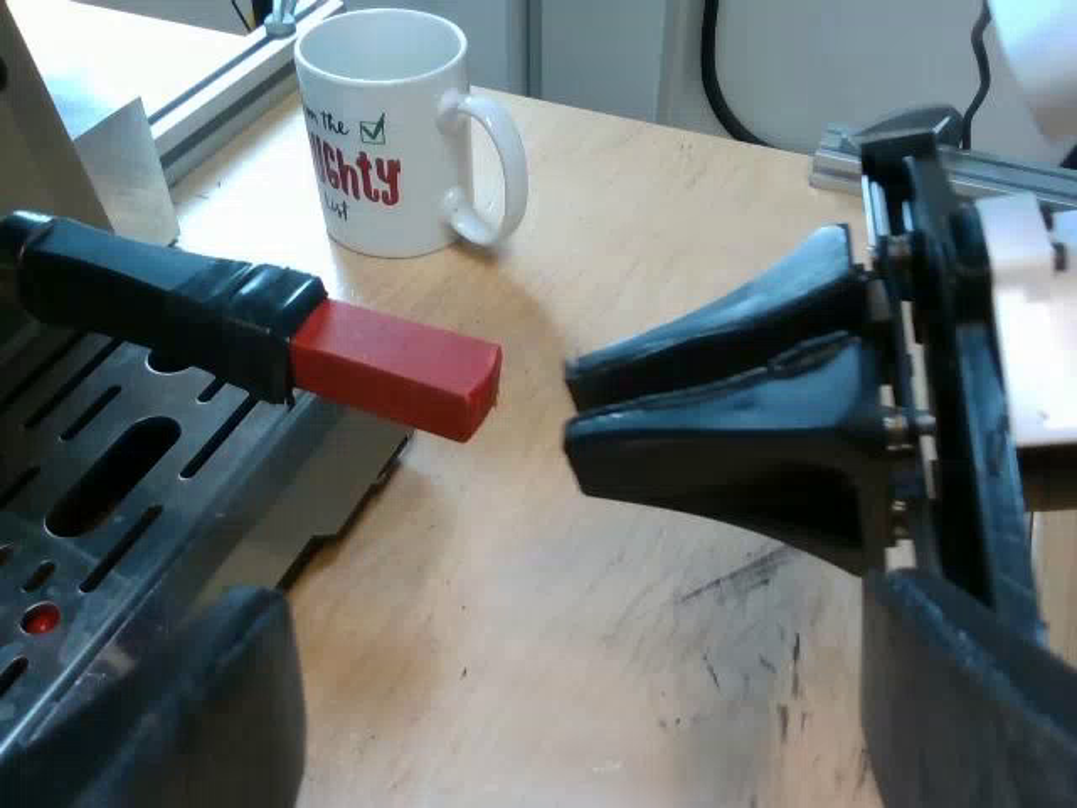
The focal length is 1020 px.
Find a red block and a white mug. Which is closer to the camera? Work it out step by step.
Red block: pixel (396, 366), depth ≈ 23.1 cm
White mug: pixel (387, 135), depth ≈ 47.3 cm
Compare the depths: 23.1 < 47.3
Answer: red block
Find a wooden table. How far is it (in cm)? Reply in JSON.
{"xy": [556, 640], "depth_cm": 36.0}
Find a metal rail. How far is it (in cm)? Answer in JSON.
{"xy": [993, 169], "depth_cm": 56.7}
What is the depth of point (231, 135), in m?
0.605
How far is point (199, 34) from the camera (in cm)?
70.9
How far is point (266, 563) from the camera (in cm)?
33.6
